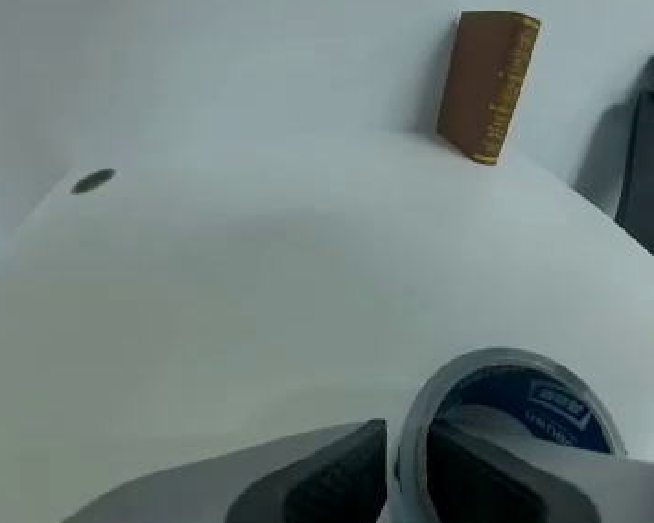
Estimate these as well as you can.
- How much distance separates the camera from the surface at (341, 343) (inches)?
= 6.8
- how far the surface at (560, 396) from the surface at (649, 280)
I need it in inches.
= 11.1
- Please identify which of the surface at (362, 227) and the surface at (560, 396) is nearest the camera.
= surface at (560, 396)
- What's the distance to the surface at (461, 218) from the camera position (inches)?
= 10.4
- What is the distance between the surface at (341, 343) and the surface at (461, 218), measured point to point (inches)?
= 7.4
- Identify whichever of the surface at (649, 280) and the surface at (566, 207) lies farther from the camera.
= surface at (566, 207)
